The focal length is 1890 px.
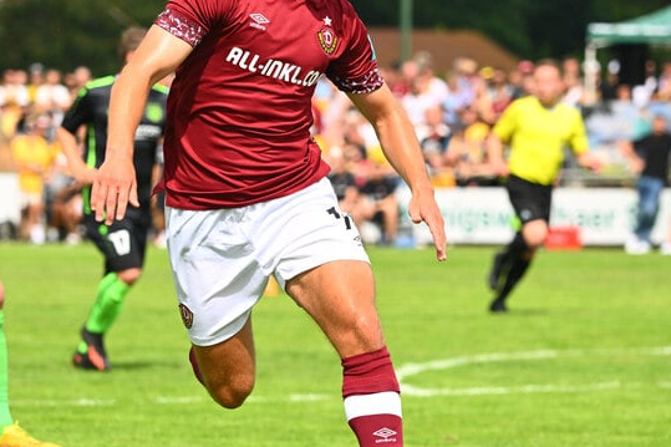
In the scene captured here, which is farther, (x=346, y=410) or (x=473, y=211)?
(x=473, y=211)

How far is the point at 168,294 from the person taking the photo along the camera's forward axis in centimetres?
2231

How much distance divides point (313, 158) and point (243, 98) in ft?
1.27

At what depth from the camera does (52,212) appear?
34923 millimetres

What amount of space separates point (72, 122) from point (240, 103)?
7019 millimetres

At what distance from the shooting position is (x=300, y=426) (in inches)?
427

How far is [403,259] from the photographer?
2878 cm

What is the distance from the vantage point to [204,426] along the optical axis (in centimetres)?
1077

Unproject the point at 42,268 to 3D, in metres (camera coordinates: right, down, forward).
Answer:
(-4.09, 0.63, 26.28)

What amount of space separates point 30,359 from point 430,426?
4788 mm

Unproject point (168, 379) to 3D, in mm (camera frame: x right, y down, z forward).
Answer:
(-1185, 1106, 13379)

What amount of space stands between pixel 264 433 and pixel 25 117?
26223 mm

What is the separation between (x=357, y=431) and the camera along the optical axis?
664 cm

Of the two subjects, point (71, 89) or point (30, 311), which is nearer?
point (30, 311)

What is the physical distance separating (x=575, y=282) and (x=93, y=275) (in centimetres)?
632

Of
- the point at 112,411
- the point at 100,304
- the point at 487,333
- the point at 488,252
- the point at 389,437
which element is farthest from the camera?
the point at 488,252

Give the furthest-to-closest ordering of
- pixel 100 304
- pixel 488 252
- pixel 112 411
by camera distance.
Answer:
pixel 488 252 > pixel 100 304 > pixel 112 411

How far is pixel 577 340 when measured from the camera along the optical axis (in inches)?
645

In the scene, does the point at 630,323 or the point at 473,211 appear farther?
the point at 473,211

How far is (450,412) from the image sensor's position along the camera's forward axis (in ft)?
37.7

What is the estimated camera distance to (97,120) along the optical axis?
45.1 feet

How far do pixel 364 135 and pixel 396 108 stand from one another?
25632 millimetres

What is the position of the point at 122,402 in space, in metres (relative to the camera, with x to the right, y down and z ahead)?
(-1.35, 1.13, 11.91)
